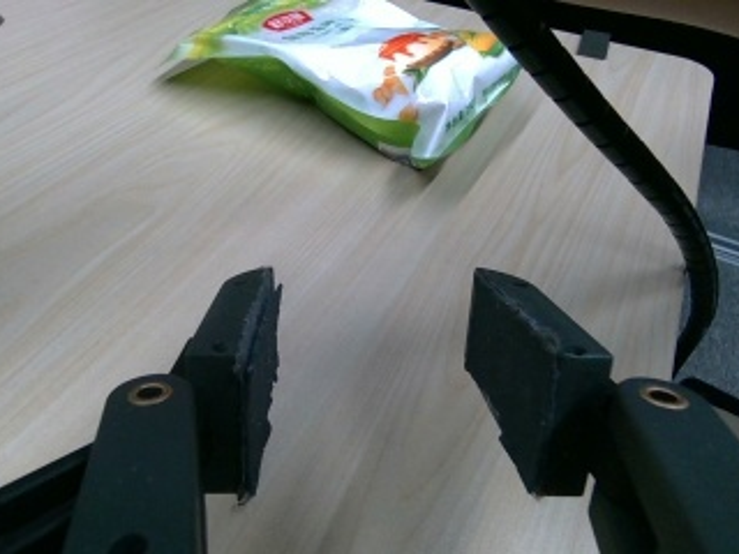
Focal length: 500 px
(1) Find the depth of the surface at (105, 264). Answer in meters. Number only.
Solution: 0.212
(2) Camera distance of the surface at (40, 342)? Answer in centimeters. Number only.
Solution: 18.3
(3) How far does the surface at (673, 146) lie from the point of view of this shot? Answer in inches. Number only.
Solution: 12.0
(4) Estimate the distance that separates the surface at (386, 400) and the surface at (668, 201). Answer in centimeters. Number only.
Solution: 11.8
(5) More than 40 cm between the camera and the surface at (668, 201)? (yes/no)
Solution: no
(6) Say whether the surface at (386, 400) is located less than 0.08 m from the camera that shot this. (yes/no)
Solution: no
